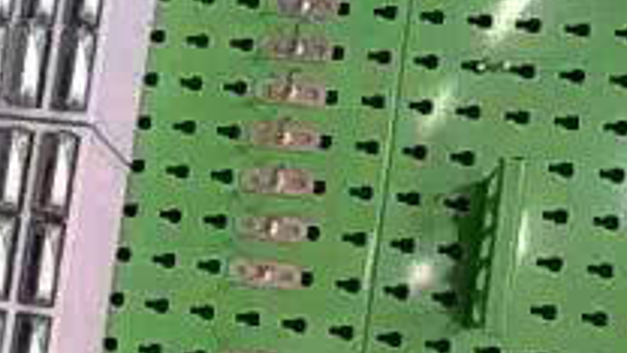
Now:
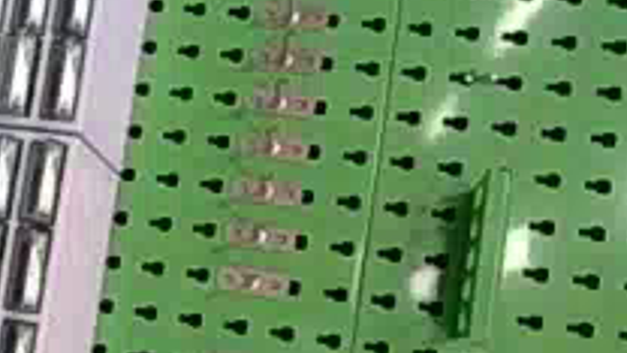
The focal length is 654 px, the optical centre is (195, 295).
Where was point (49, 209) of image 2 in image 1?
[62, 201]
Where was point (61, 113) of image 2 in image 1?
[73, 103]
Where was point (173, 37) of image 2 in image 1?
[182, 26]
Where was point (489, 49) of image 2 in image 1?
[502, 37]
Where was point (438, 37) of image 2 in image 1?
[450, 25]
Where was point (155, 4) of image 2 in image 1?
out of view
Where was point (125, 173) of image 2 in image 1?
[134, 164]
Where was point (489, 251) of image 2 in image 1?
[504, 241]
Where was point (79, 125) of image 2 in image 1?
[91, 115]
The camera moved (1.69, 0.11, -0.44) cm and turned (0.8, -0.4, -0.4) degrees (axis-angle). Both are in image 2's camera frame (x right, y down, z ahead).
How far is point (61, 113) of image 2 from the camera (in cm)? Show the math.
Same point in image 1: (73, 103)
Lens distortion: small
With the camera's turn undone = (73, 103) rotated by (-0.8, 0.4, 0.4) degrees = (79, 112)
Shift in x = 79 - 61 = 18 px
Pixels from centre = 79 - 195 = -116 px
Depth = (focal length × move right - pixels from centre × move ahead) / shift = (654 × 1.69 - (-116) × (-0.44)) / 18 = (1105.26 - 51.04) / 18 = 1054.22 / 18 = 58.6 cm
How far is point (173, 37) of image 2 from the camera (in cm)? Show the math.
Same point in image 1: (182, 26)
Lens distortion: small
With the camera's turn undone = (182, 26) rotated by (-0.8, 0.4, 0.4) degrees = (188, 37)
Shift in x = 188 - 173 = 15 px
Pixels from centre = 188 - 195 = -7 px
Depth = (focal length × move right - pixels from centre × move ahead) / shift = (654 × 1.69 - (-7) × (-0.44)) / 15 = (1105.26 - 3.08) / 15 = 1102.18 / 15 = 73.5 cm
